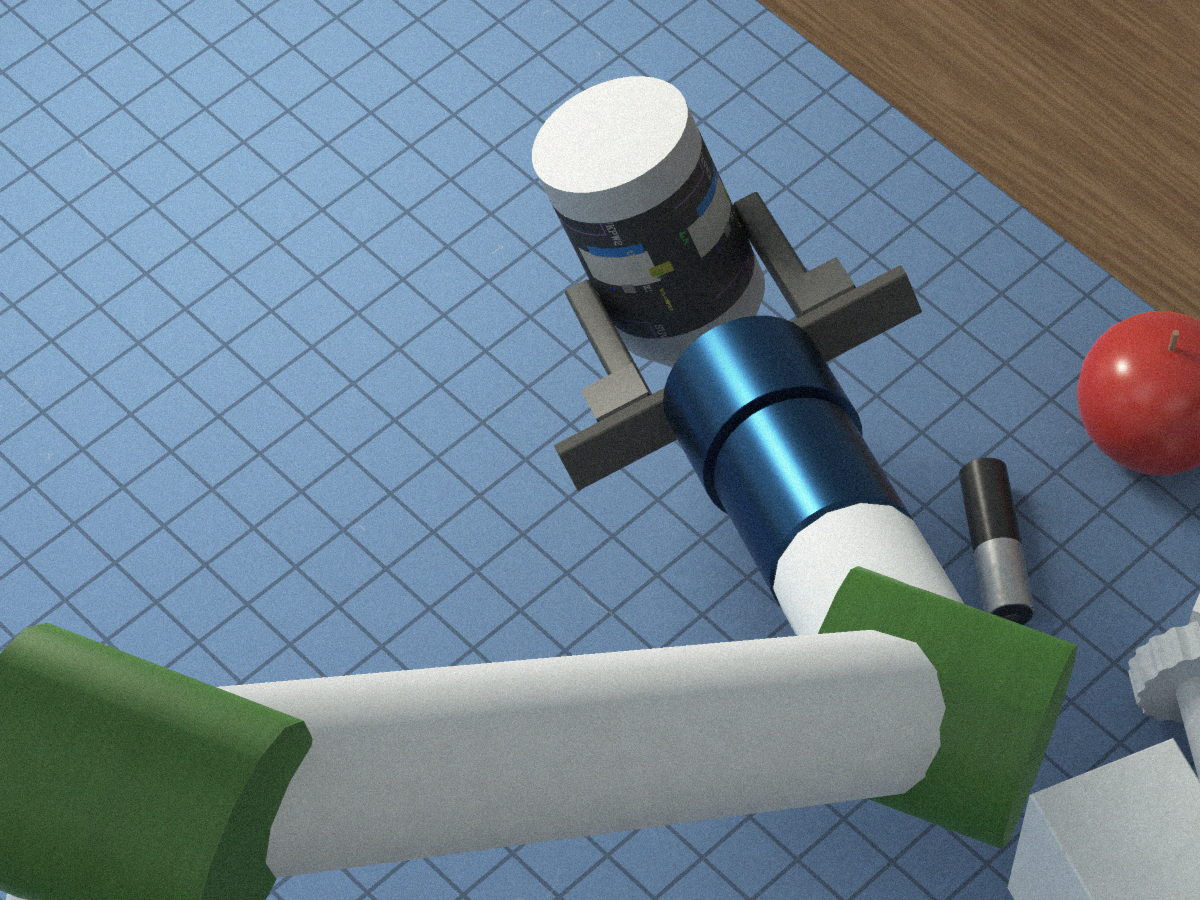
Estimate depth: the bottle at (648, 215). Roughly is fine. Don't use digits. one hundred twenty-six centimetres
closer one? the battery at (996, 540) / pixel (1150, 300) the battery at (996, 540)
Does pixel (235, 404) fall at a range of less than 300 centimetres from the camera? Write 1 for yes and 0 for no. 1
